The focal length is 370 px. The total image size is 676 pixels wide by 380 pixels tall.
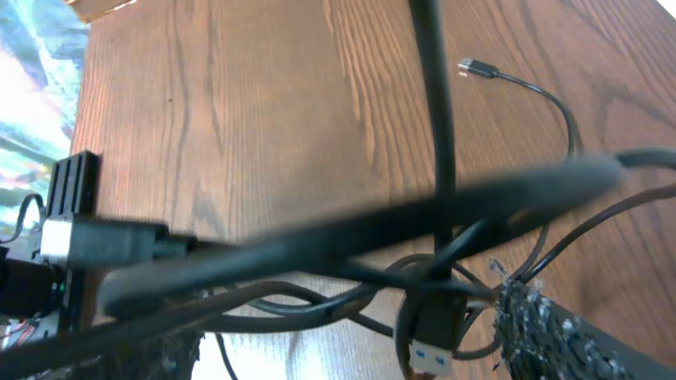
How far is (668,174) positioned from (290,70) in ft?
1.424

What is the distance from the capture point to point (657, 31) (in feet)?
1.241

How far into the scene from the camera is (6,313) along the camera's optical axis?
15.24 inches

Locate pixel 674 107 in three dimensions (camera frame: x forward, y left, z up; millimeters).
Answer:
(342, -322, 79)

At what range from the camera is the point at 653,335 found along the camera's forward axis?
0.910 feet

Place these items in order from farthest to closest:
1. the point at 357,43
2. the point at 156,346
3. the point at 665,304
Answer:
the point at 357,43 > the point at 665,304 > the point at 156,346

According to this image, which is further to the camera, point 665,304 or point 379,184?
point 379,184

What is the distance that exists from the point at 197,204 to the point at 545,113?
1.349ft

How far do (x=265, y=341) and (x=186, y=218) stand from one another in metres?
0.186

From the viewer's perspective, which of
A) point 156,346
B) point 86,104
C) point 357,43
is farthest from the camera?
point 86,104

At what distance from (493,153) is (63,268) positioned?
1.688 feet

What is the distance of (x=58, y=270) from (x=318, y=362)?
0.337 m

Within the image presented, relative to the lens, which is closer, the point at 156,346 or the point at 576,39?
the point at 156,346

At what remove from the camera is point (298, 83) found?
0.492 metres

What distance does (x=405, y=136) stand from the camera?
1.350 ft

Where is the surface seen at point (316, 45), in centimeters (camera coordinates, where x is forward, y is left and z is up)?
(51.2, 3.0, 20.4)

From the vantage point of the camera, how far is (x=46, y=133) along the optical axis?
0.971 meters

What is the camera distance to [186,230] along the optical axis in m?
0.443

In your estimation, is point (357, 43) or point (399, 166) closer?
point (399, 166)

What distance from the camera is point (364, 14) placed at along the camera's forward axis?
51.2 centimetres

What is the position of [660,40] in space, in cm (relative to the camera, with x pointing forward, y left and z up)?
(37.3, -33.6, 15.5)

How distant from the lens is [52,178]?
0.523m

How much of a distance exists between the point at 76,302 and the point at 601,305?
0.552m
